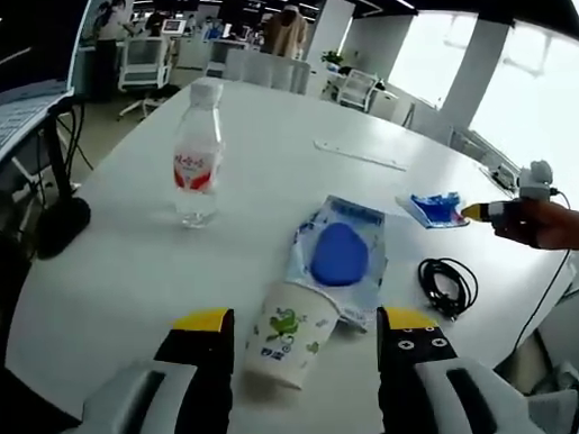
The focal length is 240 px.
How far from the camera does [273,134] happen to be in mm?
562

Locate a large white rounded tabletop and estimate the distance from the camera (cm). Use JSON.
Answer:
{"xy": [278, 141], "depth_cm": 54.0}

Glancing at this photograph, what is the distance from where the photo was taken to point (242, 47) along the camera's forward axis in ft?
6.800

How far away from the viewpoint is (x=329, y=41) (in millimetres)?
4681

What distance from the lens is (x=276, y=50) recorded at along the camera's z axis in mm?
2222

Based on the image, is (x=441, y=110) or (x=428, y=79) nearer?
(x=441, y=110)

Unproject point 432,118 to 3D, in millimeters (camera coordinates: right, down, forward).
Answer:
(2050, -1414, 2769)

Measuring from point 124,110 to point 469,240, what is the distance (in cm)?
295.5

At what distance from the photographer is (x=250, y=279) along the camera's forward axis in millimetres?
253

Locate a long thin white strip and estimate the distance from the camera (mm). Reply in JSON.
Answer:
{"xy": [359, 155], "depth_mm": 607}

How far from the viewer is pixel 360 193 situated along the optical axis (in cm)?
45.4

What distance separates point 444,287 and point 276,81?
44.79 inches

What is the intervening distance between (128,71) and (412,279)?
2768 mm

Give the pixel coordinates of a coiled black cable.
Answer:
(444, 283)

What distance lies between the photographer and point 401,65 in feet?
11.200

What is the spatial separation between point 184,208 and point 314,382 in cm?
23.2

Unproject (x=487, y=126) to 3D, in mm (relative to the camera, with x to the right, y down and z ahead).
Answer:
(2359, -1067, 1953)

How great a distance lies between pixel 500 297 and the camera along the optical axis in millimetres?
315

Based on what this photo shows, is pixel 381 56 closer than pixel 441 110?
No

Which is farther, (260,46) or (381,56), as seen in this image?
(381,56)
